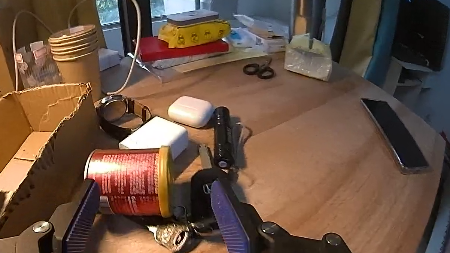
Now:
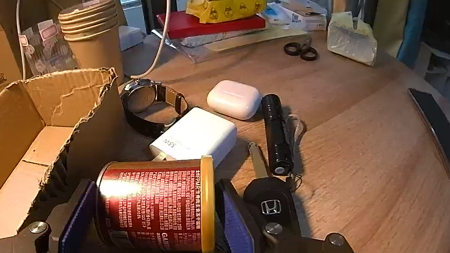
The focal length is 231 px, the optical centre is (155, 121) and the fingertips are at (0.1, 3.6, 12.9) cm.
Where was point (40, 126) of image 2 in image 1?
[29, 131]
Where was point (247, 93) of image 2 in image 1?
[201, 106]
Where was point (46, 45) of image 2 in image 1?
[37, 63]
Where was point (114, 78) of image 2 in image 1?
[89, 90]
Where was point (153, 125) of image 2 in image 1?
[122, 130]
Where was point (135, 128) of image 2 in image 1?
[107, 132]
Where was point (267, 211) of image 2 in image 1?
[208, 191]
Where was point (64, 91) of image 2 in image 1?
[51, 101]
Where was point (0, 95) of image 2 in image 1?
out of view
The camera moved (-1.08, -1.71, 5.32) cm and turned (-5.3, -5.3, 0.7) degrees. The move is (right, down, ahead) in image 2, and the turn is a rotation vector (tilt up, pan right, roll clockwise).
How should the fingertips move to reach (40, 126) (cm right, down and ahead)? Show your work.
Same point in image 1: (29, 131)
Lens distortion: too large to triangulate
Depth by eye ~ 24.4 cm
Right of the camera ~ -13.2 cm
Down from the camera ~ 0.6 cm
Offset = (right, down, depth) - fingertips = (-13.2, 0.6, 24.4) - (0.1, 3.6, 12.9) = (-13.3, -3.0, 11.5) cm
Would the fingertips close on that exact spot? no
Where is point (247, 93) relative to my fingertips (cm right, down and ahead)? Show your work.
Same point in image 1: (201, 106)
Lens distortion: too large to triangulate
Depth by eye ~ 21.3 cm
Right of the camera ~ 9.1 cm
Down from the camera ~ -2.7 cm
Offset = (right, down, depth) - fingertips = (9.1, -2.7, 21.3) - (0.1, 3.6, 12.9) = (9.0, -6.3, 8.4) cm
Would the fingertips close on that exact spot? no
